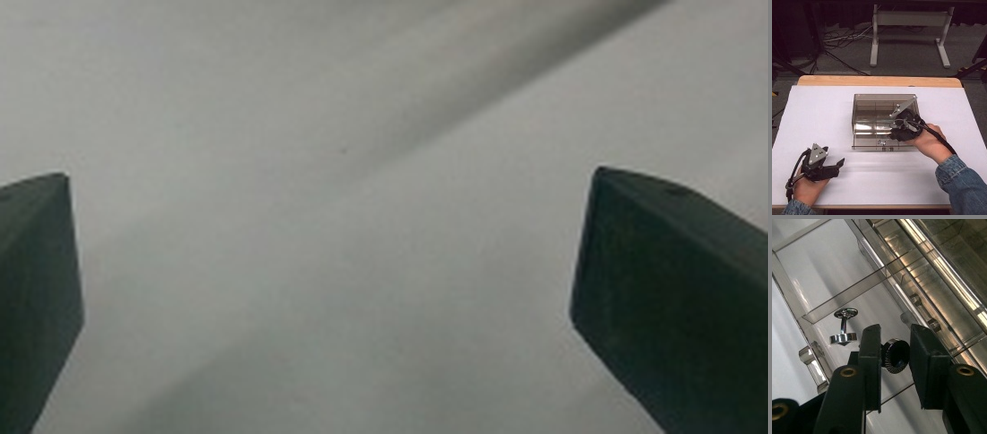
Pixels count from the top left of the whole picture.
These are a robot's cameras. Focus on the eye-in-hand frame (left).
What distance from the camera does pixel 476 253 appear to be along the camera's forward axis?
13.5cm

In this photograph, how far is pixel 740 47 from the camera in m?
0.18

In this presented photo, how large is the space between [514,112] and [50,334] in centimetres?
10.7

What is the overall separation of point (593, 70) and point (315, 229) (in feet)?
0.25

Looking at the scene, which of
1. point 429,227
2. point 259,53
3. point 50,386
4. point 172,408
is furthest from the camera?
point 259,53

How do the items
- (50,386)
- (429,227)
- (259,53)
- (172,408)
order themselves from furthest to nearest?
1. (259,53)
2. (429,227)
3. (172,408)
4. (50,386)

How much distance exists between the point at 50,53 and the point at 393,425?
11.2cm

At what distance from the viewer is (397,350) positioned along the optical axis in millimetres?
121

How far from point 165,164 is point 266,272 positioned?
3.3 centimetres

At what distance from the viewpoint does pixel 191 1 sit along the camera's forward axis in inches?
6.62

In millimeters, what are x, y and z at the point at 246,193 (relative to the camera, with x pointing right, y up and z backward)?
(-27, 4, -137)

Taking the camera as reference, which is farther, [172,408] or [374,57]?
[374,57]

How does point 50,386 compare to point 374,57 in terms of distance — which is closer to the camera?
point 50,386

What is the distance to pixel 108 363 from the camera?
113mm

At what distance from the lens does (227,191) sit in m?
0.14

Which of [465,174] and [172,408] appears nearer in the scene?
[172,408]

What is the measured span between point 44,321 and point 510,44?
124mm

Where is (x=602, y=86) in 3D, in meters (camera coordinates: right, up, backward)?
(0.047, 0.029, -0.165)

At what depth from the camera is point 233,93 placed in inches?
5.99

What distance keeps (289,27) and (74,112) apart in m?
0.05

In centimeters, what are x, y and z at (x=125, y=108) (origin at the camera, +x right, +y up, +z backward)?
(-5.5, 2.3, -14.6)

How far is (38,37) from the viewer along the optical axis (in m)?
0.16

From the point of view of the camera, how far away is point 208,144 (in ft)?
0.47
